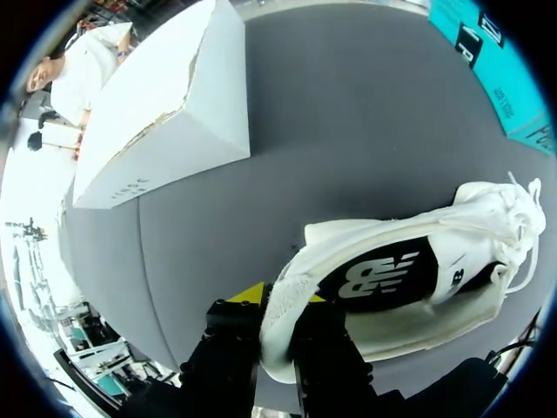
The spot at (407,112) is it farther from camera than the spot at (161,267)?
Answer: Nope.
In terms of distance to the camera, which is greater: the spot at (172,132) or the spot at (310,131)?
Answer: The spot at (310,131).
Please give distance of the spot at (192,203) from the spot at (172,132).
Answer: 10.5 centimeters.
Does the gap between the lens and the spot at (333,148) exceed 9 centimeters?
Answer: Yep.
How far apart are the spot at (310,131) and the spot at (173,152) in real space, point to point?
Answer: 13.0 centimeters.
